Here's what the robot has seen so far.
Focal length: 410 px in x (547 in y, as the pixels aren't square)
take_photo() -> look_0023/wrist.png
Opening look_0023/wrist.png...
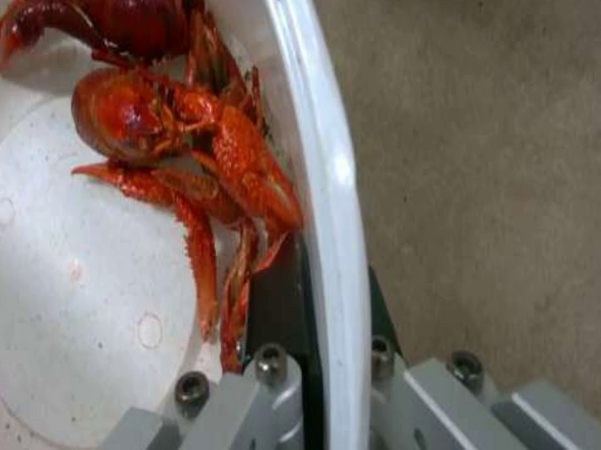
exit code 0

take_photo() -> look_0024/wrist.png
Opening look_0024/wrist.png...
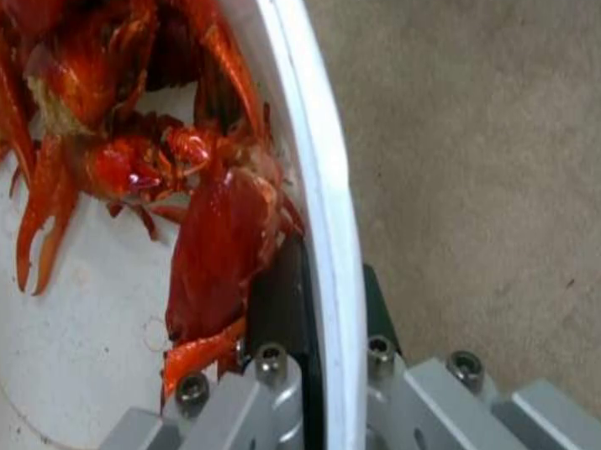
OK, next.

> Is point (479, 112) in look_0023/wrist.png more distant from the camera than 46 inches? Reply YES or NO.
NO
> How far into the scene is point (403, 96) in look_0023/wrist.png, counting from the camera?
The camera is 27.1 inches from point (403, 96) in look_0023/wrist.png.
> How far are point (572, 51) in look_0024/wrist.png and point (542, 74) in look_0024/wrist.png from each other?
I get 1.6 inches.
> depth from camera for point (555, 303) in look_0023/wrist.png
23.6 inches, roughly.
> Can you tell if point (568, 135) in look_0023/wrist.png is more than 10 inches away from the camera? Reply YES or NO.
YES
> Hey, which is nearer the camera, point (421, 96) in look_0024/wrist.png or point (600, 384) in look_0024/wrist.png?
Point (600, 384) in look_0024/wrist.png is nearer.
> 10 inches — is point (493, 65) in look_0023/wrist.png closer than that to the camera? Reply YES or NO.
NO
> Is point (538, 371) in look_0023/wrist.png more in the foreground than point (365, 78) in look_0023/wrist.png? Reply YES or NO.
YES
